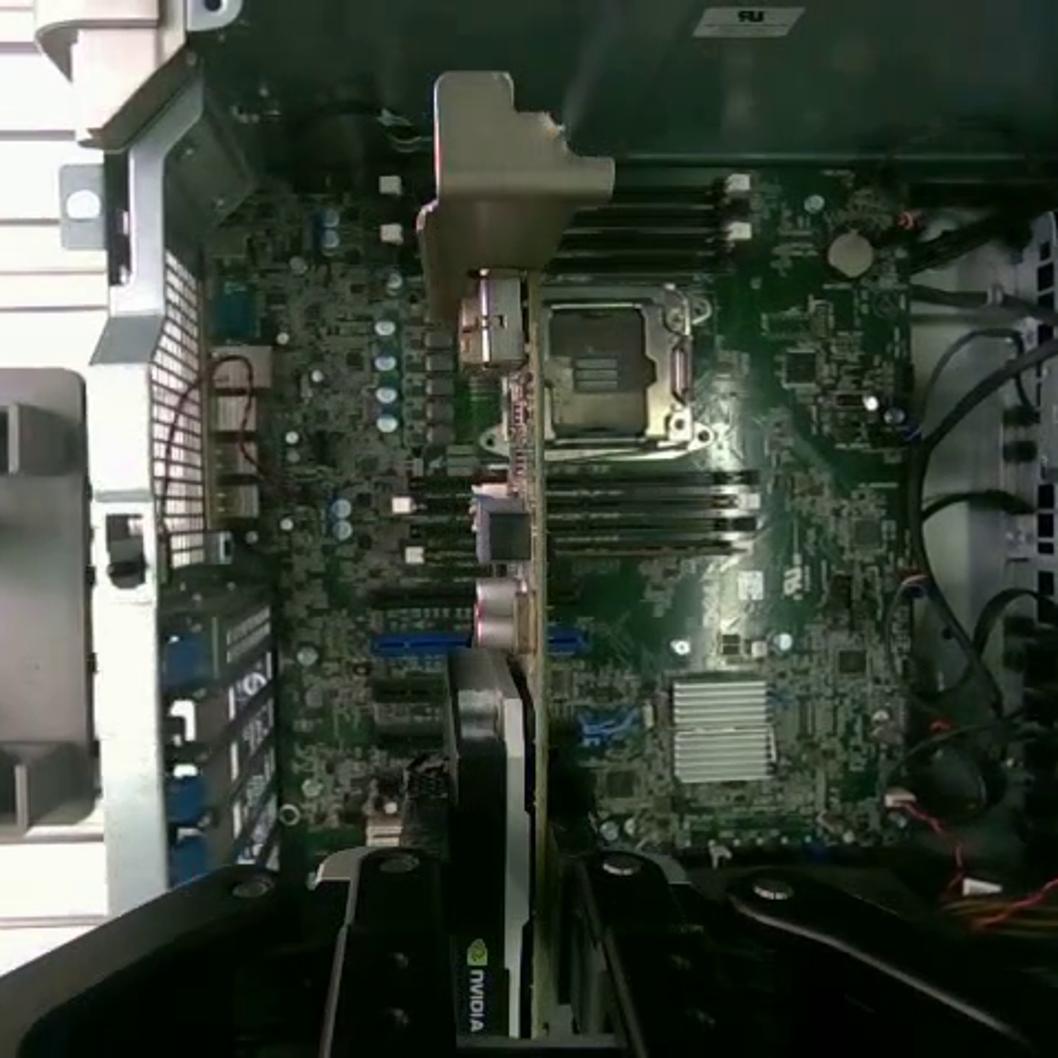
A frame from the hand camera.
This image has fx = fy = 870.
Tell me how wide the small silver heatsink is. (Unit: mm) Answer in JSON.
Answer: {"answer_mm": 43}
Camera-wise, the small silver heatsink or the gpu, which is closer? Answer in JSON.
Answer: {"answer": "gpu"}
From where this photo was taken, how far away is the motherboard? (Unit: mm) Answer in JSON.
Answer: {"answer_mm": 385}
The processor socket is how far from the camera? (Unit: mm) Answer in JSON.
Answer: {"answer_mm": 377}
